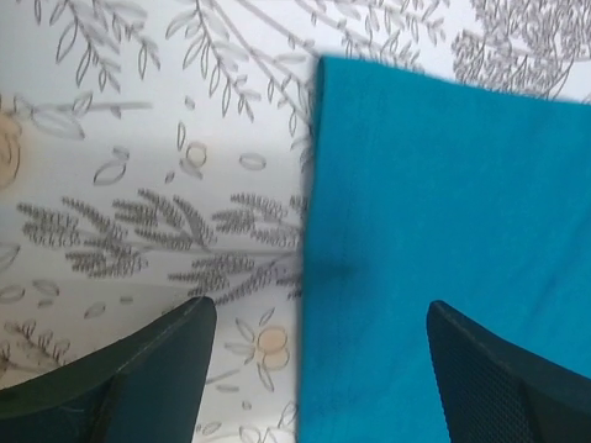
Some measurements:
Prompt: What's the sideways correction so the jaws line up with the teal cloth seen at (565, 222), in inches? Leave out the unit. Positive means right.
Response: +4.1

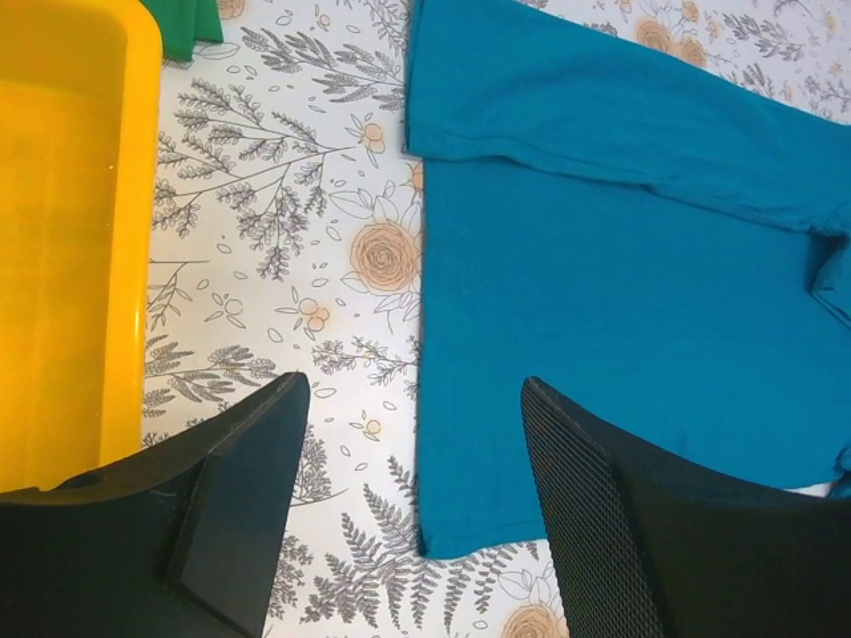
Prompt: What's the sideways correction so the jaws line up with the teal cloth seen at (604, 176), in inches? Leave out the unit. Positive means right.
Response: +5.0

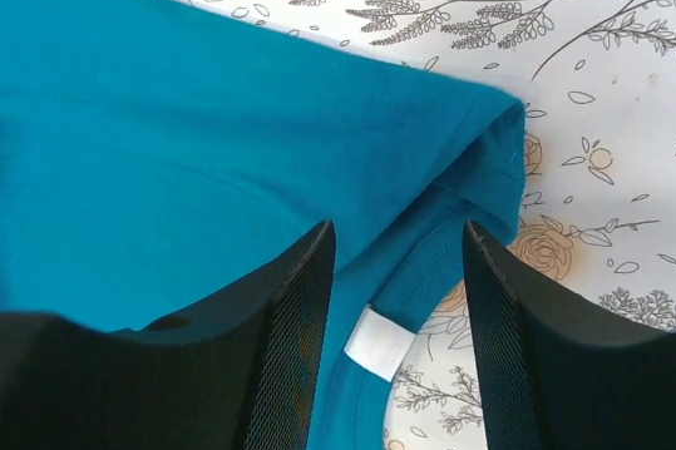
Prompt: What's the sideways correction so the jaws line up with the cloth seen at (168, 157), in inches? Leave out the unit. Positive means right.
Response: -3.7

